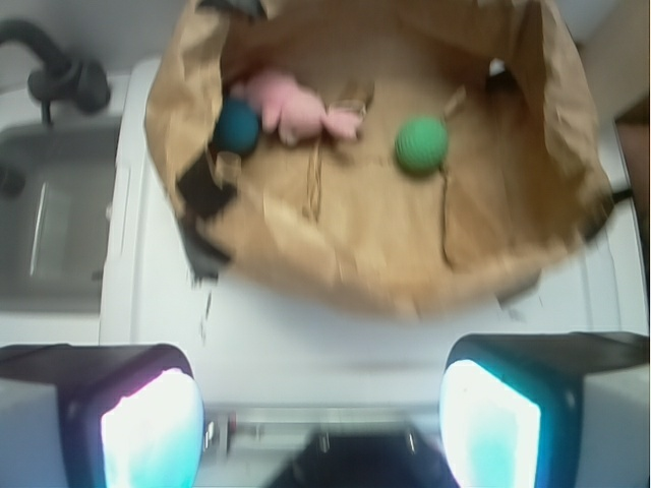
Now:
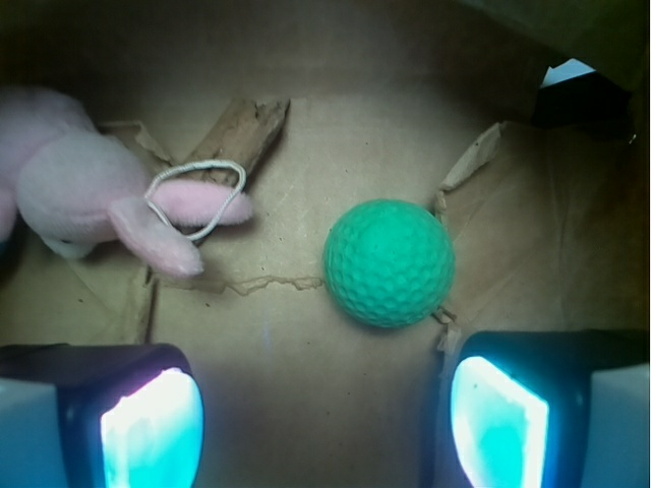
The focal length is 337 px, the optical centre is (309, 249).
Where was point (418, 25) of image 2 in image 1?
[431, 50]
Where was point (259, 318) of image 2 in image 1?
[365, 175]
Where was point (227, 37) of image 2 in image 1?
[349, 55]
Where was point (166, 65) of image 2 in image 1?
[321, 67]
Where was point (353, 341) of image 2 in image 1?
[406, 185]
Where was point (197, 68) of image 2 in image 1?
[334, 69]
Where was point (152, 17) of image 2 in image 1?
[320, 46]
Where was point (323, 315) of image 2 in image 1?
[393, 174]
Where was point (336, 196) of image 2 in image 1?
[396, 125]
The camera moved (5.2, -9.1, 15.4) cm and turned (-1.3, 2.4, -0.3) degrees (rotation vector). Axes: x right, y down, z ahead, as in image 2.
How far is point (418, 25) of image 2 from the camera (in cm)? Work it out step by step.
Match in image 1: (431, 50)
Lens distortion: too large to triangulate
Depth by eye ≈ 11.4 cm
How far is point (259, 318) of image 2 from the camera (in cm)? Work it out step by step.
Match in image 1: (365, 175)
Lens distortion: small
Without the rotation = (365, 175) rotated by (1.3, -2.4, 0.3) degrees = (351, 168)
Disparity in y = 168 - 318 = -150 px
Pixels from centre = 168 - 249 = -81 px
Depth = (focal length · move down - pixels from centre · move ahead) / disparity = (337 · (-9.1) - (-81) · 15.4) / (-150) = (-3066.7 - (-1247.4)) / (-150) = -1819.3 / (-150) = 12.1 cm
